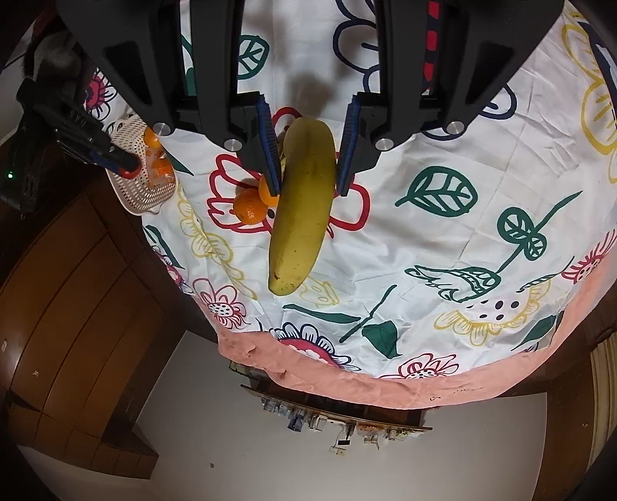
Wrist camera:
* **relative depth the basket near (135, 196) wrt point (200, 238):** -11 centimeters
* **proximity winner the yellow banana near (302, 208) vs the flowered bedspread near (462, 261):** The yellow banana
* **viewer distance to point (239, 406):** 232 centimeters
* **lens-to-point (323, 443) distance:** 194 centimeters
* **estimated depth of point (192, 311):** 291 centimeters
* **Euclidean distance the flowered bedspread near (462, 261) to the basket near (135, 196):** 53 centimeters
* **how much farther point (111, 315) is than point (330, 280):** 113 centimeters
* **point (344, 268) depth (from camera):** 27 centimeters
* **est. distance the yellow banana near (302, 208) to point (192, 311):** 336 centimeters
